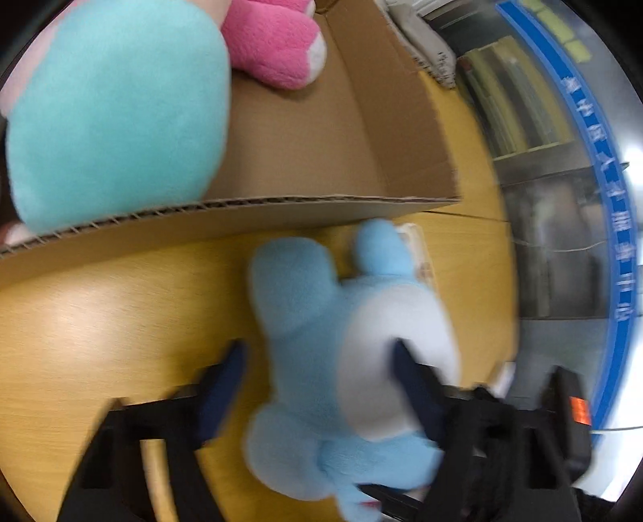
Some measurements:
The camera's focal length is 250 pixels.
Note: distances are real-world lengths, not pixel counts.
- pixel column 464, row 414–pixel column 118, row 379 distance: 16.8cm.
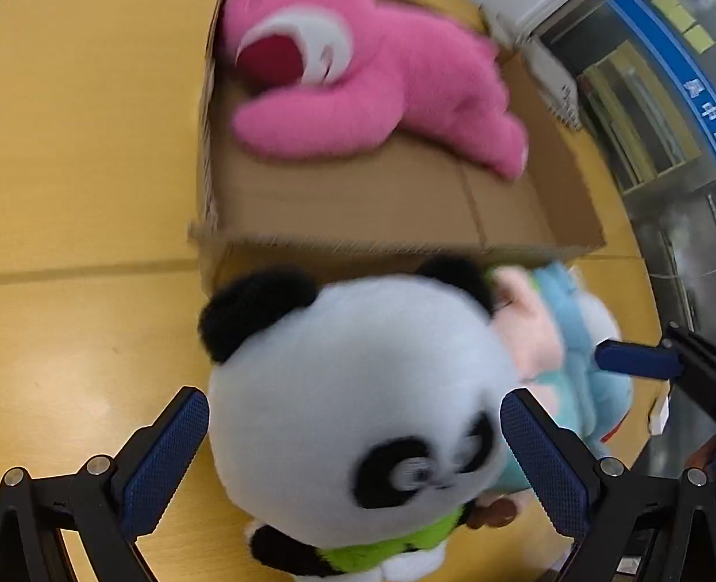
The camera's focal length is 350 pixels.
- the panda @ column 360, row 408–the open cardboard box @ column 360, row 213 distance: 19.4cm.
